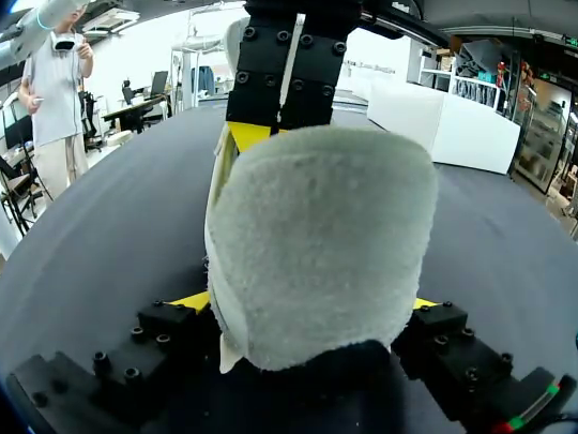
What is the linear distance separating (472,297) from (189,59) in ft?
7.231

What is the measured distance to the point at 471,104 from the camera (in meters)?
0.279

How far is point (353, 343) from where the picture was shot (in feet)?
0.176

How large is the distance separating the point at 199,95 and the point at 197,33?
946mm

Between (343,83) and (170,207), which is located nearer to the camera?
(170,207)

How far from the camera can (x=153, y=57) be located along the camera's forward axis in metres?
3.075

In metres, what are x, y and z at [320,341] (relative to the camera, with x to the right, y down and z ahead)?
(0.008, 0.034, 0.054)

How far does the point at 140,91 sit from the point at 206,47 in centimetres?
370.1

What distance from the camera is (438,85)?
3.308 m

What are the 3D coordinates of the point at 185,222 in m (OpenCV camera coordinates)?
(-0.096, 0.005, 0.193)

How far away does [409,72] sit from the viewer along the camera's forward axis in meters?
3.465

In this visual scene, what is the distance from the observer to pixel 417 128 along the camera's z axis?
38.3 centimetres

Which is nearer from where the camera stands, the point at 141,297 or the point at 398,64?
the point at 141,297

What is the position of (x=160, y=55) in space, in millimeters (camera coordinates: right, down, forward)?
(-2668, -3178, 3073)

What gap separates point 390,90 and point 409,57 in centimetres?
463.3

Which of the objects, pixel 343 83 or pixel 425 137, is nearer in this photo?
pixel 425 137

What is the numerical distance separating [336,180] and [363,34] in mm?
4781

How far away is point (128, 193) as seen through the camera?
23.4cm

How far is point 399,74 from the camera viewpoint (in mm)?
3482

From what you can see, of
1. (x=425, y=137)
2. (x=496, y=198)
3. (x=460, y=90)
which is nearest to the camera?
(x=496, y=198)

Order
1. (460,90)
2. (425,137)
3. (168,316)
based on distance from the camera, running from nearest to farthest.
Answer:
(168,316) → (425,137) → (460,90)

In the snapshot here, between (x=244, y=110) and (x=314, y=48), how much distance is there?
0.041 m

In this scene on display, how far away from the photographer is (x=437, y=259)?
163 mm
